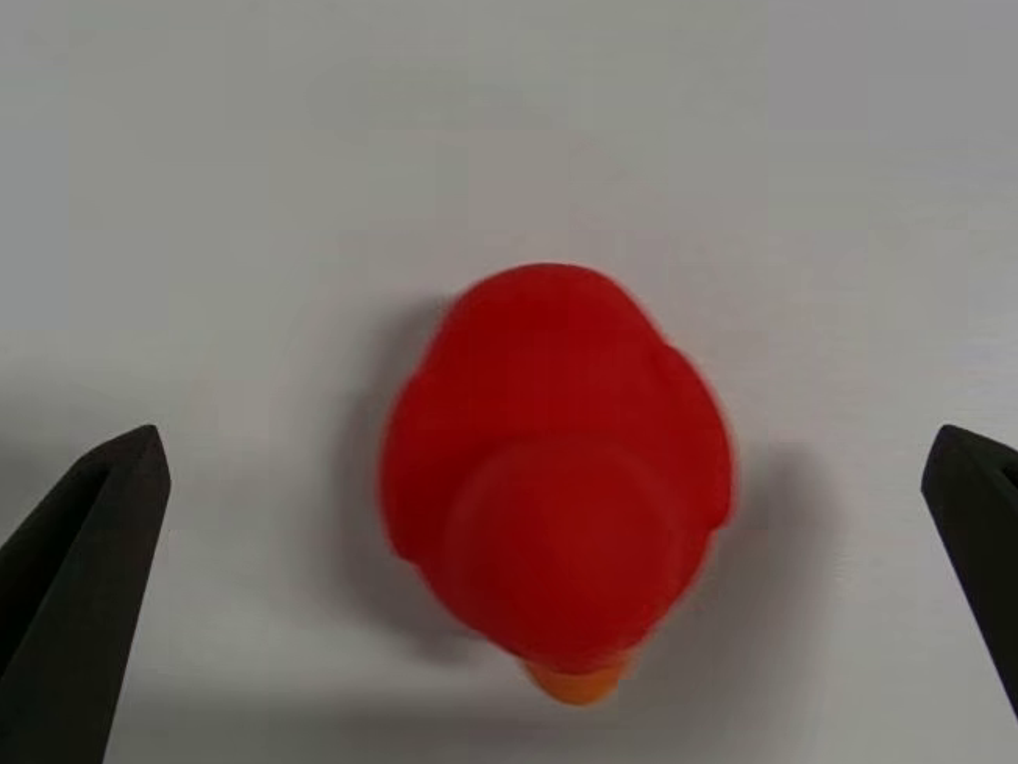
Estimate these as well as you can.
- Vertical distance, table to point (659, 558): 4 centimetres
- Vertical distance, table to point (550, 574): 4 centimetres
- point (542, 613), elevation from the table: 4 centimetres
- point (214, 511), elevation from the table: 0 centimetres
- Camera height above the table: 15 centimetres
